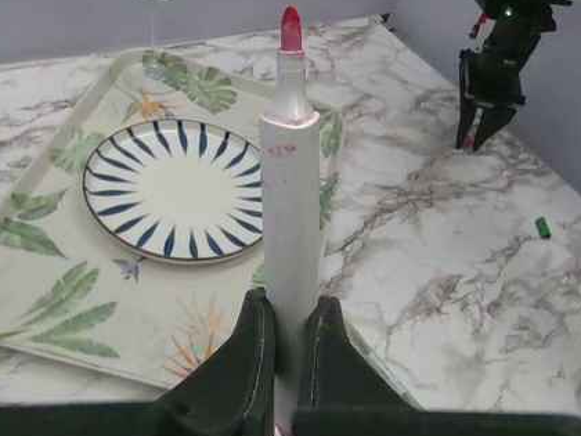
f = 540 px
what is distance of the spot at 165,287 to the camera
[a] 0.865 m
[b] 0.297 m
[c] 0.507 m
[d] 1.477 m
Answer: c
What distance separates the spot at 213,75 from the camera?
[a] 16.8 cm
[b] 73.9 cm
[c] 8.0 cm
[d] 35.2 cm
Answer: b
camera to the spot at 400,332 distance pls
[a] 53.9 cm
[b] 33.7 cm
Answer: a
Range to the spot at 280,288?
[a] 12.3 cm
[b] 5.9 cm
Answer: a
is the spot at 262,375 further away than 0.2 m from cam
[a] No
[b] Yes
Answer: a
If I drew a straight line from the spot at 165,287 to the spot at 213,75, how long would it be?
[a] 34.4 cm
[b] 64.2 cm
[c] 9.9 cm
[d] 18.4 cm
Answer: a
